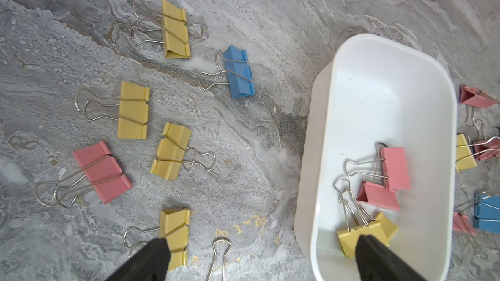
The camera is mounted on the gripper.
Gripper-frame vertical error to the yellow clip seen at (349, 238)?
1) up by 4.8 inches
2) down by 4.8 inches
2) down by 4.8 inches
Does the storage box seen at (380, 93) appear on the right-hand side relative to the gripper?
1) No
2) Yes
2) Yes
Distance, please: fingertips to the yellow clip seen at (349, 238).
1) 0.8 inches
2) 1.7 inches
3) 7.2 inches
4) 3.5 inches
3) 7.2 inches
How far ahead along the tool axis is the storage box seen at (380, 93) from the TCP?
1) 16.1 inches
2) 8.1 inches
2) 8.1 inches
